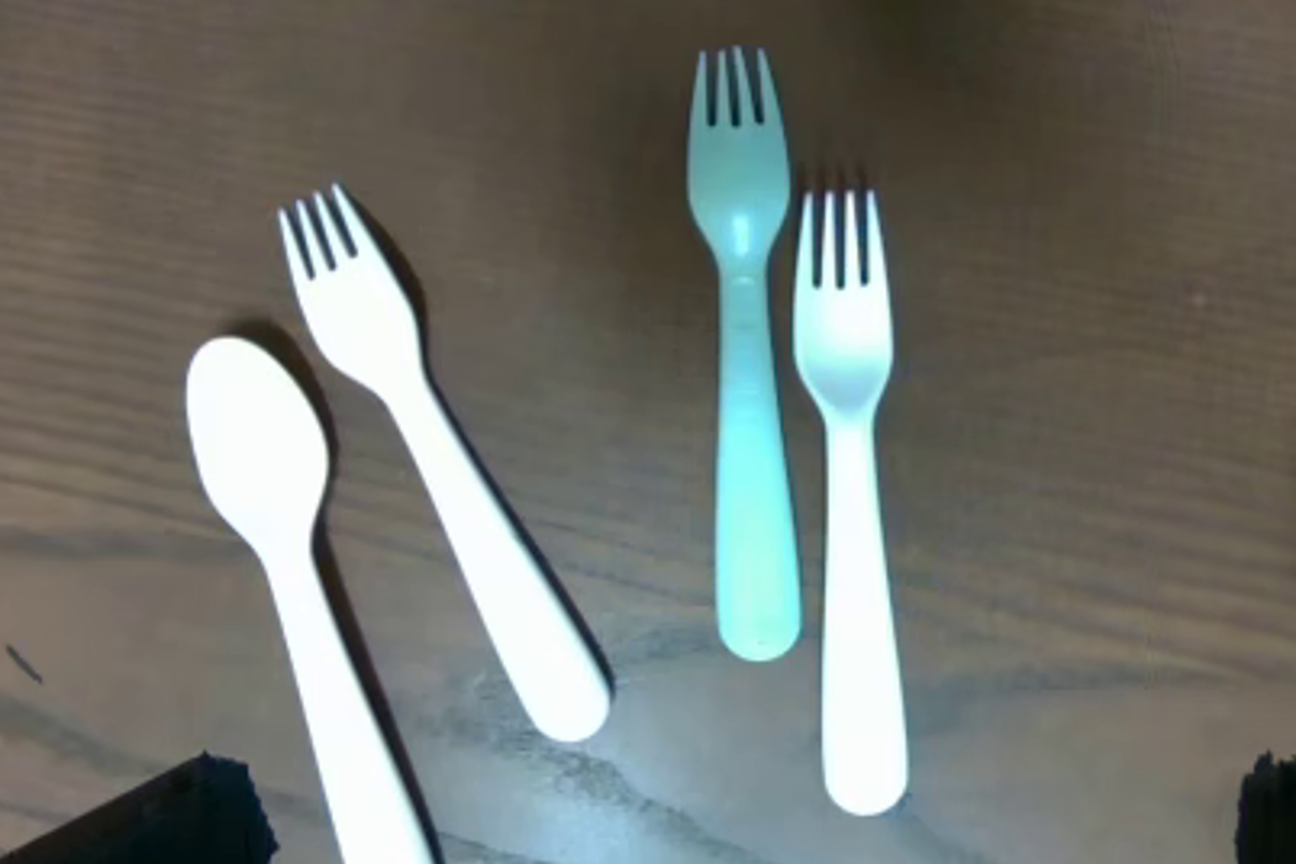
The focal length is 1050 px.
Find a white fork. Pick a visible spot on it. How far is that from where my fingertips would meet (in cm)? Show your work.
Where the fingertips would meet: at (730, 818), depth: about 9.5 cm
White fork: at (843, 272), depth: about 27.4 cm
Forward = object depth - fingertip depth = 27.4 - 9.5 = 17.9 cm
Right of the fingertips: about 2.7 cm
Down from the fingertips: about -7.9 cm
Total distance = sqrt(forward^2 + right^2 + down^2) = sqrt(17.9^2 + 2.7^2 + (-7.9)^2) = 19.8 cm
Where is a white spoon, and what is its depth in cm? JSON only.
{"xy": [262, 456], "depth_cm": 27.1}
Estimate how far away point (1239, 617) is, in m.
0.281
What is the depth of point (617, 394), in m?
0.278
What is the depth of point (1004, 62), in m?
0.277
